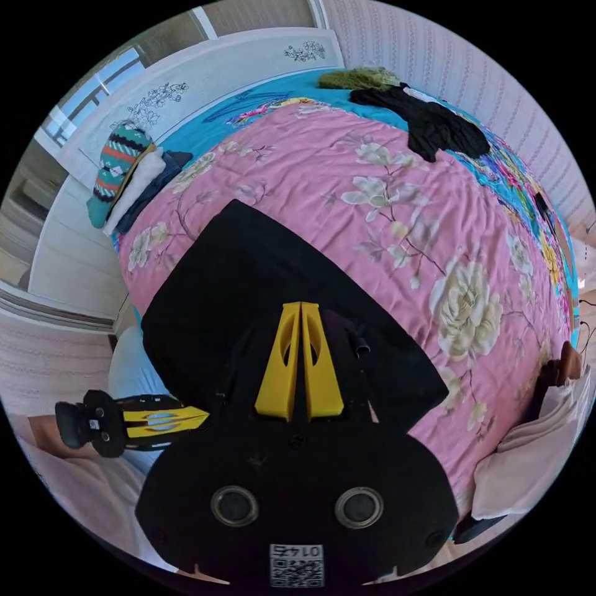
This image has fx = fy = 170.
The point at column 365, row 181 appears at a camera distance of thirty centimetres.
The point at column 280, row 293 and the point at column 365, row 181 sit about thirty centimetres from each other.
Weighing the point at column 247, row 183 against the point at column 280, row 293 for camera distance, the nearer is the point at column 280, row 293.
The point at column 148, row 313 has a depth from the camera of thirty centimetres.
